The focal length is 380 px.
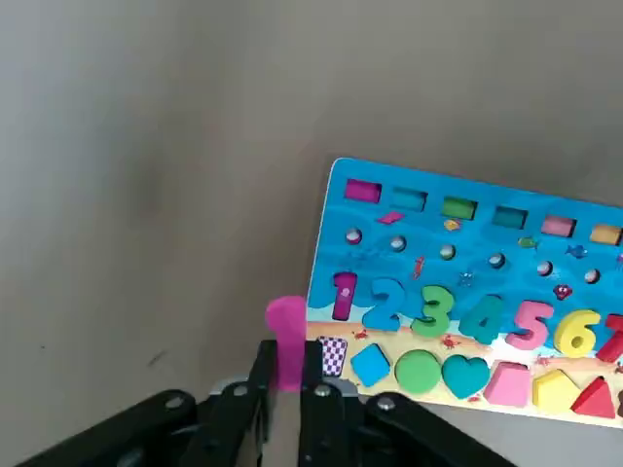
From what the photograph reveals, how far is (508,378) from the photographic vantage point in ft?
0.946

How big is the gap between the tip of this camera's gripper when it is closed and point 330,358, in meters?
0.134

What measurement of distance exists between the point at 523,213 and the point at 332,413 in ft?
0.758

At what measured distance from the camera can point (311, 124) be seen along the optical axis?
0.251m

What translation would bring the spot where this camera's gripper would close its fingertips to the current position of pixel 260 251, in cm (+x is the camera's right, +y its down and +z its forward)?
(-2.9, -4.2, 11.3)

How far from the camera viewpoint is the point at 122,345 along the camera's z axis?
0.280 m

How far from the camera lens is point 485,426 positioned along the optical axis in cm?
30.5

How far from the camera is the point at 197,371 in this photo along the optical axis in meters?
0.287

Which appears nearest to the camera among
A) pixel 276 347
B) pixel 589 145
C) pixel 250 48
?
pixel 276 347

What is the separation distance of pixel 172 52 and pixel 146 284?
0.520 feet

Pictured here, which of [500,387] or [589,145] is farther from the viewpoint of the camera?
[500,387]

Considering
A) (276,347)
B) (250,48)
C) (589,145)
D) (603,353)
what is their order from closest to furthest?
(276,347) → (250,48) → (589,145) → (603,353)

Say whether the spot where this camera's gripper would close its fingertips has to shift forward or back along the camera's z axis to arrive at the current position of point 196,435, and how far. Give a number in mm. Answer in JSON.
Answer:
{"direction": "back", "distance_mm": 72}

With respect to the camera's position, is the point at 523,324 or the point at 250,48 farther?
the point at 523,324

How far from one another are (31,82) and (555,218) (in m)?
0.366

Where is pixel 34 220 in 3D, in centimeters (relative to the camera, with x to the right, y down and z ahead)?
(-19.3, -1.3, 25.9)

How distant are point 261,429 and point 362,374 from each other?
18.0 centimetres

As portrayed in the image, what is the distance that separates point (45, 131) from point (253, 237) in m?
0.153

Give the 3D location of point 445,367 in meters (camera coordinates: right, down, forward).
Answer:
(0.100, 0.098, 0.286)

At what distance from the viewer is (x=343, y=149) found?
0.836 feet

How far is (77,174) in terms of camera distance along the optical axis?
0.830ft

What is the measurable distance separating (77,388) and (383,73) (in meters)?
0.321

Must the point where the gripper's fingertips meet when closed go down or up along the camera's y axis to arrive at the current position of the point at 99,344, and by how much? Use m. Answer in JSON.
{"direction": "down", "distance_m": 0.029}

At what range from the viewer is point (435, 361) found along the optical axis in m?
0.284

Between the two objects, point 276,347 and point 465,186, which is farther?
point 465,186

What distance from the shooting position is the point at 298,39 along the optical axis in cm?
23.9

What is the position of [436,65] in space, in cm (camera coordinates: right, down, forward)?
(8.1, -11.3, 24.5)
